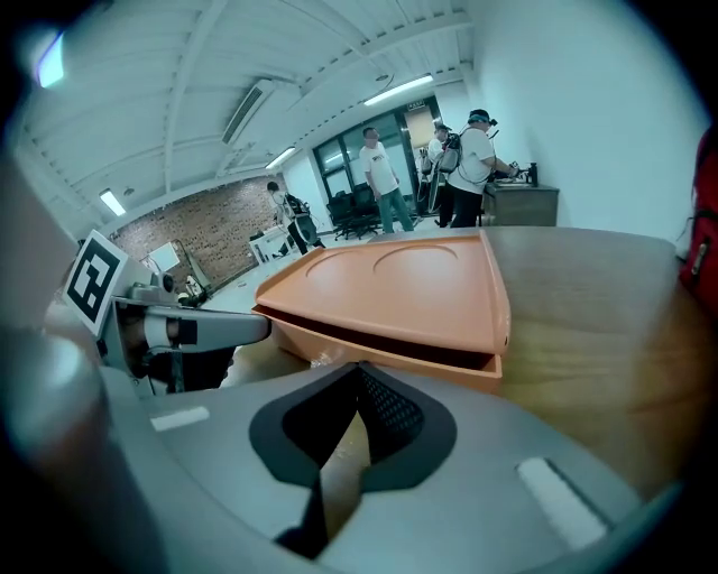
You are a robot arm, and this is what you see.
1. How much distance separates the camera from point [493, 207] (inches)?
41.7 inches
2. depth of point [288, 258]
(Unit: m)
3.952 meters
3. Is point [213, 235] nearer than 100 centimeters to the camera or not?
No
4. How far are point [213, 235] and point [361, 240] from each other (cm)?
379.7 centimeters
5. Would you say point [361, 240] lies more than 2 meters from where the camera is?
Yes
